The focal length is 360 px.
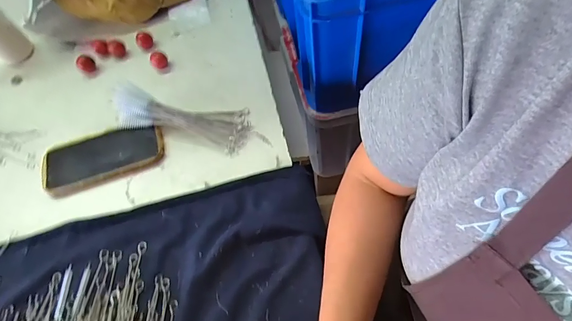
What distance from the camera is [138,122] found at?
517 millimetres

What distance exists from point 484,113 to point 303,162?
673 mm

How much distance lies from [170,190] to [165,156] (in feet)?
0.19

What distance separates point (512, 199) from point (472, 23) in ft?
0.35

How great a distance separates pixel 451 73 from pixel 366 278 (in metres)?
0.19

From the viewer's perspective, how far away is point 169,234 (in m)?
0.46

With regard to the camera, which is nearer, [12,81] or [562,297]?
[562,297]

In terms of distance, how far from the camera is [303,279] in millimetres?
412

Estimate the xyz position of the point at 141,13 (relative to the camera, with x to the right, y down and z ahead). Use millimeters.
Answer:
(-247, -252, 620)

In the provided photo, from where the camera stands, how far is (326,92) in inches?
23.44

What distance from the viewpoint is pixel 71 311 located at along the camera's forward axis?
40.8cm

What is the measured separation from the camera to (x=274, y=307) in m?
0.40

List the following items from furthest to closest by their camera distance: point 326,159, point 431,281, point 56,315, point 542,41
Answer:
1. point 326,159
2. point 56,315
3. point 431,281
4. point 542,41

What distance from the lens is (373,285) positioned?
1.066 ft

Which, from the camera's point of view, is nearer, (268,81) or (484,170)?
(484,170)

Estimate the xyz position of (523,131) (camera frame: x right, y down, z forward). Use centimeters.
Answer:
(12.8, -1.6, 19.5)

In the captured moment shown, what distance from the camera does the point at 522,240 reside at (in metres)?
0.21

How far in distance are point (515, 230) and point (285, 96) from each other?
875 mm

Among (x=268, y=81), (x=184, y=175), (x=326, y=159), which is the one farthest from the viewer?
(x=326, y=159)

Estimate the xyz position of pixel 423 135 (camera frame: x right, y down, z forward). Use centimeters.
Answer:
(10.5, -1.9, 27.6)

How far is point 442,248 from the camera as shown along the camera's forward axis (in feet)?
0.85

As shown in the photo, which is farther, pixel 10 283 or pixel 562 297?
pixel 10 283

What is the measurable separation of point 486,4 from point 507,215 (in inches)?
4.96
